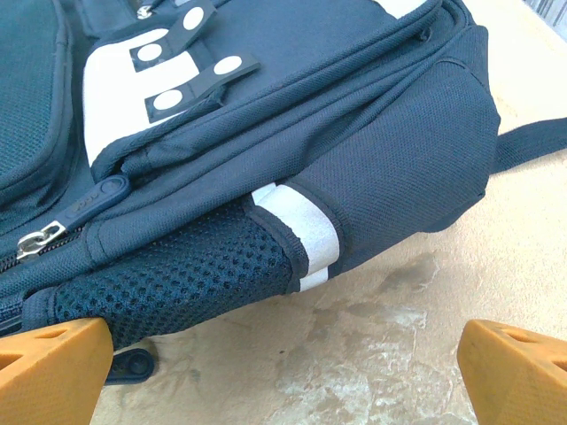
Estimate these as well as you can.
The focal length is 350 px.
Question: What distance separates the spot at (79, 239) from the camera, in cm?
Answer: 12.4cm

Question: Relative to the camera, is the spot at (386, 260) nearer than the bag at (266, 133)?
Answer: Nope

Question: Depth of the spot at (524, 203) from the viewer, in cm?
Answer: 18.1cm

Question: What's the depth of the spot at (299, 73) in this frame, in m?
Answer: 0.149m

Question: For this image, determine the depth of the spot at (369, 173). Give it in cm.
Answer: 11.4cm

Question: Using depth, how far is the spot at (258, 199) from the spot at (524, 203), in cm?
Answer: 14.7cm

